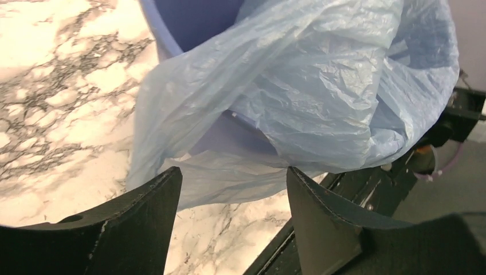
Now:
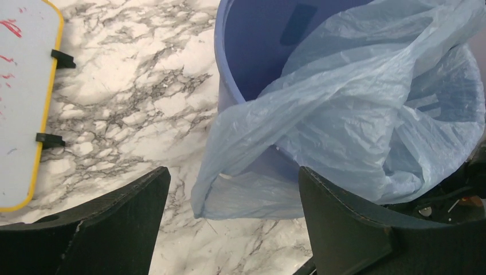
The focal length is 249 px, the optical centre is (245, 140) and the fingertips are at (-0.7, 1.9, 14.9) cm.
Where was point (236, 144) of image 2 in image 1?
[174, 114]
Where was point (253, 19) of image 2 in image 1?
out of view
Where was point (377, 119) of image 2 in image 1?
[362, 63]
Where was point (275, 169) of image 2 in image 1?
[235, 142]
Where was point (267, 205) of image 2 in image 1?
[231, 186]
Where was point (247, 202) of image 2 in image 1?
[206, 186]
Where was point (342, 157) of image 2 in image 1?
[318, 118]
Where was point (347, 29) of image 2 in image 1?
out of view
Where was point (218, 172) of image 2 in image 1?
[157, 155]
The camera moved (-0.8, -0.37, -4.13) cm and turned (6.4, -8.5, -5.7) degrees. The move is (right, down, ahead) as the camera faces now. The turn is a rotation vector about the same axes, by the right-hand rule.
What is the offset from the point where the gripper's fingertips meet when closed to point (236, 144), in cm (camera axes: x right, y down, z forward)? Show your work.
Same point in image 1: (174, 114)
Lens distortion: small
With the camera's turn undone = (174, 114) rotated by (-6.4, 8.5, 5.7) degrees = (214, 137)
Parallax in x = 214 − 236 = -22 px
Pixels from centre = 214 − 245 = -31 px
Depth = (focal length × move right − pixels from centre × move ahead) ÷ parallax = (249 × (-0.8) − (-31) × (-4.13)) ÷ (-22) = (-199.2 − 128.03) ÷ (-22) = -327.23 ÷ (-22) = 14.9 cm
Right of the camera = (x − centre x) × depth ÷ focal length = (236 − 245) × 14.9 ÷ 249 = -0.5 cm
Down from the camera = (y − centre y) × depth ÷ focal length = (144 − 140) × 14.9 ÷ 249 = 0.2 cm
Offset = (right, down, depth) − fingertips = (-0.5, 0.2, 14.9) − (-0.7, 1.9, 14.9) = (0.2, -1.7, 0.0) cm
If I closed now, would that point be between the fingertips? maybe
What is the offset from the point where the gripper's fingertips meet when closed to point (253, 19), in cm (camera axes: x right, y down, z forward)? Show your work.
Same point in image 1: out of view, so can't triangulate
Estimated depth ≈ 26.2 cm
Right of the camera = (x − centre x) × depth ÷ focal length = (253 − 245) × 26.2 ÷ 249 = 0.8 cm
Down from the camera = (y − centre y) × depth ÷ focal length = (19 − 140) × 26.2 ÷ 249 = -12.7 cm
Offset = (right, down, depth) − fingertips = (0.8, -12.7, 26.2) − (-0.7, 1.9, 14.9) = (1.5, -14.6, 11.3) cm
If I closed now, would that point be between the fingertips? no
